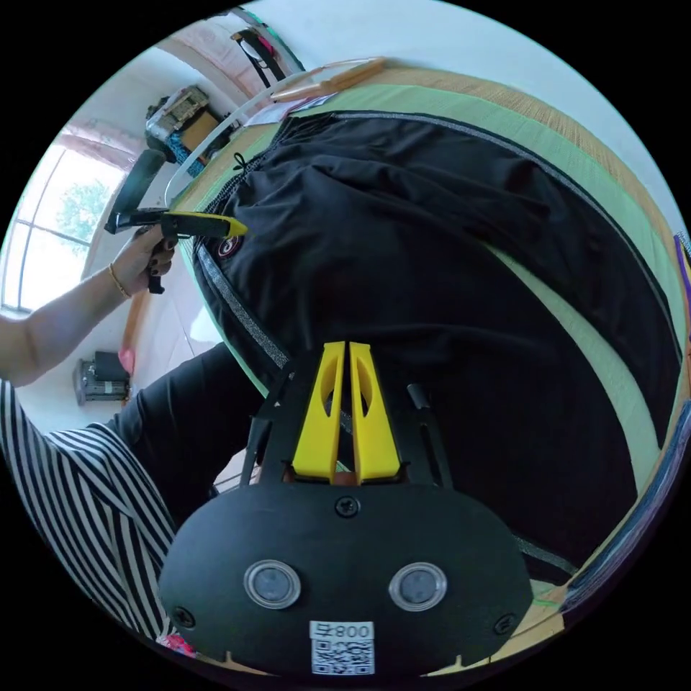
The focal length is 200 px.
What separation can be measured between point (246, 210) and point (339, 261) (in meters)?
0.258

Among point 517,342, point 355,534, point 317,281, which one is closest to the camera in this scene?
point 355,534

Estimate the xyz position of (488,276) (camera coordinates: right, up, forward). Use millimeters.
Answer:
(155, 84, 187)

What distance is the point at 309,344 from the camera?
9.35 inches

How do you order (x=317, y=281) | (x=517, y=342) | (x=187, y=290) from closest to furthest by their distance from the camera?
(x=517, y=342)
(x=317, y=281)
(x=187, y=290)

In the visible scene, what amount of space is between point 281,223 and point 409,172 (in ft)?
0.692

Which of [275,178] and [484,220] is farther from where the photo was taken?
[275,178]

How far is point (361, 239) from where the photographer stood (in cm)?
23.6

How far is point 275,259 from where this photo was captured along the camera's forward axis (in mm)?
266

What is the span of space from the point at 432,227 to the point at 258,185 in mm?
378

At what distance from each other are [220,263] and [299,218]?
0.563 ft

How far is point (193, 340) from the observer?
1.540 m

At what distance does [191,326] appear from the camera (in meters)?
1.581

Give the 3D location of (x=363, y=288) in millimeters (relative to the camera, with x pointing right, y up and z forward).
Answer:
(16, 73, 228)

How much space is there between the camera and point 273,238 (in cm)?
27.4

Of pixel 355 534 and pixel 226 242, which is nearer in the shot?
pixel 355 534

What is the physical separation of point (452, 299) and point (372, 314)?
0.288 feet

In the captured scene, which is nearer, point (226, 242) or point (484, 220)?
point (484, 220)

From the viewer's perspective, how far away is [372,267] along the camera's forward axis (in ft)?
0.747

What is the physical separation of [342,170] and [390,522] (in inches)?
15.60

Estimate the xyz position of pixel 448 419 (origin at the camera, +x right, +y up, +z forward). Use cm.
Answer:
(9.9, -6.7, 18.5)

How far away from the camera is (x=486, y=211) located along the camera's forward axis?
0.189 meters

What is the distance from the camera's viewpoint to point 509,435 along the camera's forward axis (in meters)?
0.163
